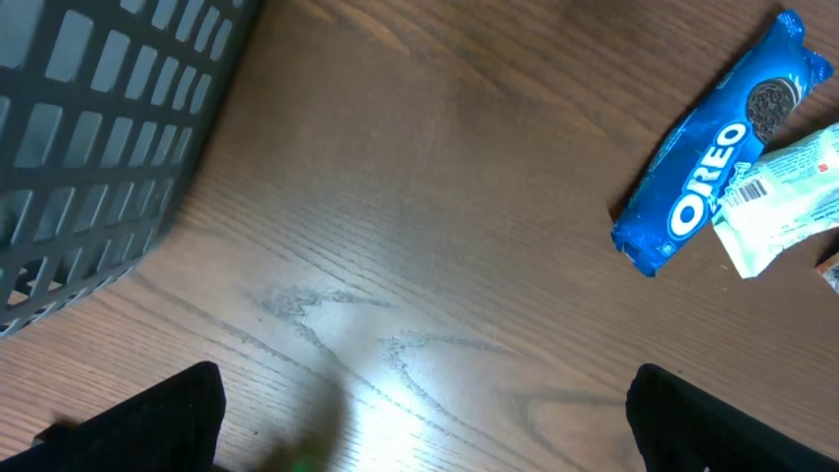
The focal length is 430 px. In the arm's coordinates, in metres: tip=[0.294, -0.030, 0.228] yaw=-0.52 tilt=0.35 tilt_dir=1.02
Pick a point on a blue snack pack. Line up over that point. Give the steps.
Blue snack pack: pixel (715, 143)
Spot straight below the gripper: (417, 247)
Gap right in the image: about 0.206 m
Gap up in the image: about 0.080 m
Image right, in the arm's axes = (cos(yaw), sin(yaw)) = (cos(-0.52), sin(-0.52)) = (0.868, -0.497)
Image up, in the arm's axes = (-sin(yaw), cos(yaw)) = (0.497, 0.868)
Move = gap right * image right + gap up * image up = 0.206 * (0.868, -0.497) + 0.080 * (0.497, 0.868) = (0.219, -0.033) m
Target = tip + move = (0.294, -0.030) + (0.219, -0.033) = (0.513, -0.063) m
Length of the move = sqrt(0.219^2 + (-0.033)^2) = 0.221 m
Already lined up (within 0.02 m)? 0.221 >= 0.02, so no
